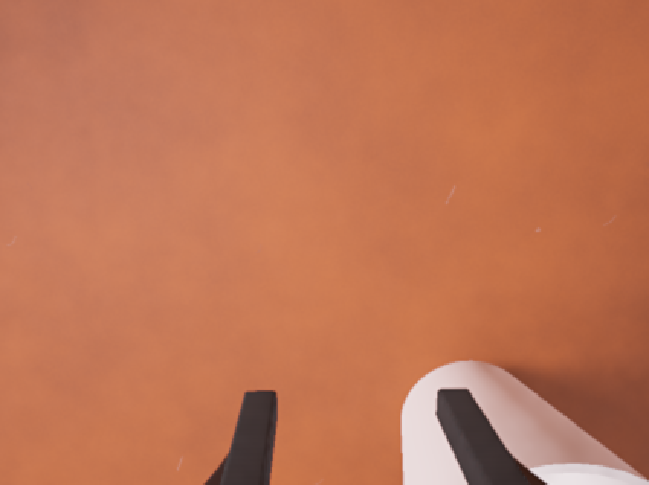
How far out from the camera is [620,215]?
0.20 metres

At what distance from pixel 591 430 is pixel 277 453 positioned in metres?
0.15

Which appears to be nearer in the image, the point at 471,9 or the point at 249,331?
the point at 471,9

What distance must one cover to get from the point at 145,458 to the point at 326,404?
0.308ft

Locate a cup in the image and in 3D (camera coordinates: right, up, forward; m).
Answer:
[533,447], at (0.063, -0.062, 0.137)

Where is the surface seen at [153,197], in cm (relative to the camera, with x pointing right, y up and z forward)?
(-7.2, 1.9, 19.2)

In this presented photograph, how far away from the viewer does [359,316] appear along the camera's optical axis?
207mm

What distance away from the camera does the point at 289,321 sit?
206 millimetres

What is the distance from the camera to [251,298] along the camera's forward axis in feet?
0.67

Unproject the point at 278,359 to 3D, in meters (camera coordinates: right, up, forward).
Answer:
(-0.021, -0.054, 0.211)

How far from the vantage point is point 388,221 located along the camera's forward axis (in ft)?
0.65

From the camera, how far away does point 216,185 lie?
0.19m

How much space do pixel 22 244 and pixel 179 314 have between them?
74mm

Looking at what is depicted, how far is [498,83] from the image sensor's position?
18.4cm

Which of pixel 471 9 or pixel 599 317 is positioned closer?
pixel 471 9

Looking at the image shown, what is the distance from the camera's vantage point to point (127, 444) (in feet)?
0.72

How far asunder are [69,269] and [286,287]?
0.10 meters
